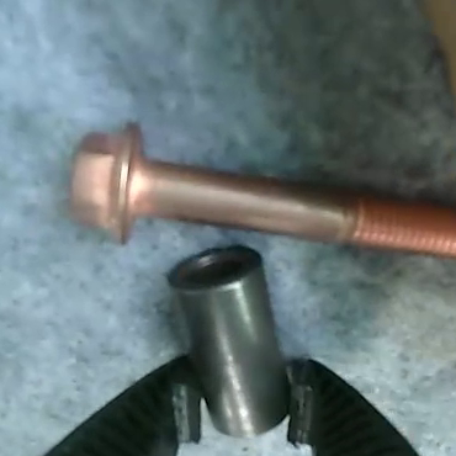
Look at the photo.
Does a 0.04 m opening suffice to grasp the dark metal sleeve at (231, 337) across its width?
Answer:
Yes
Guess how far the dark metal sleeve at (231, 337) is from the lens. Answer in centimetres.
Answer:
9.9 cm
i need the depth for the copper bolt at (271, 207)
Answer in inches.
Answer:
3.7 in
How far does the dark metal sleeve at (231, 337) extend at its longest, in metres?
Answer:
0.038 m
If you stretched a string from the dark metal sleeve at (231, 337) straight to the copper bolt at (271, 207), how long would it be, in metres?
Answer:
0.024 m
